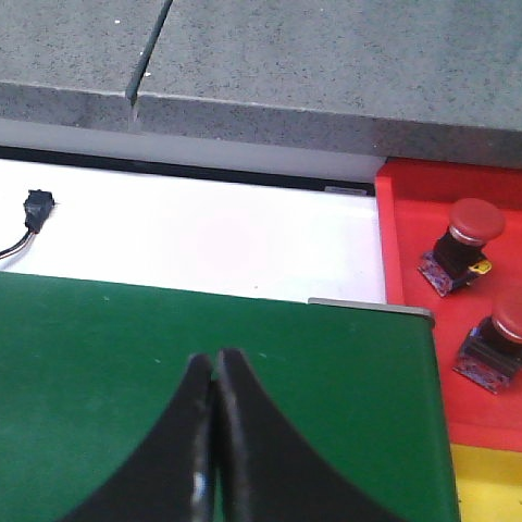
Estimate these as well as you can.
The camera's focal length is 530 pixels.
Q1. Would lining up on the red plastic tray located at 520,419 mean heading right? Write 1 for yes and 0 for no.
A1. 1

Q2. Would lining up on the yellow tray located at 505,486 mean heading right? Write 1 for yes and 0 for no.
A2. 1

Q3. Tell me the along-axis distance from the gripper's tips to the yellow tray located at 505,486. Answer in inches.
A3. 6.5

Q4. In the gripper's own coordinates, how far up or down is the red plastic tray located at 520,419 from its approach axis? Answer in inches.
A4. 6.4 down

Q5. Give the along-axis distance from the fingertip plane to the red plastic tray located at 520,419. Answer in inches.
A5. 8.0

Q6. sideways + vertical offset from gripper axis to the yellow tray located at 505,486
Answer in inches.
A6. 7.0 right, 7.3 down

